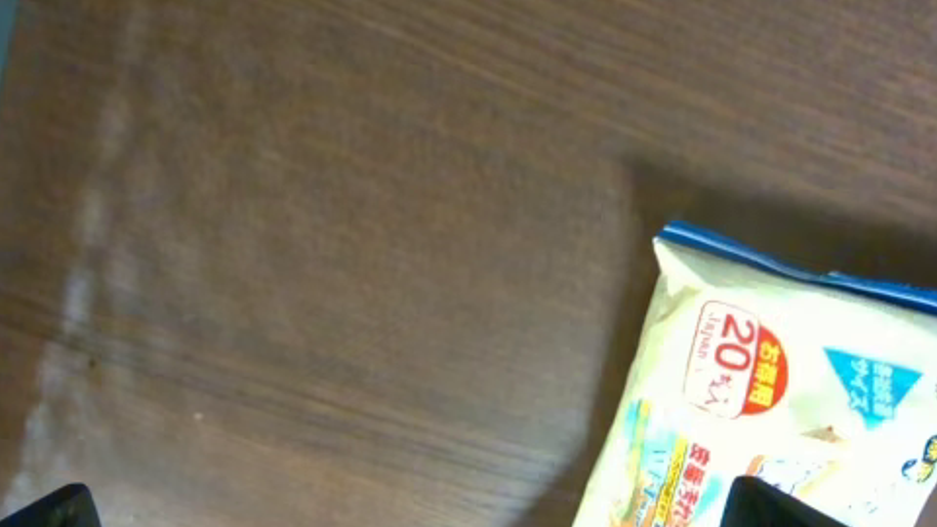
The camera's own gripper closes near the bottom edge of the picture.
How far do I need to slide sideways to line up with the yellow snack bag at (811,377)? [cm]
13.5 cm right, more or less.
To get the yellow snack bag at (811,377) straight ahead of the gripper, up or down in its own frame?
Move down.
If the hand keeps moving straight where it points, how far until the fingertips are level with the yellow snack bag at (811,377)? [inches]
Something like 4.3 in.
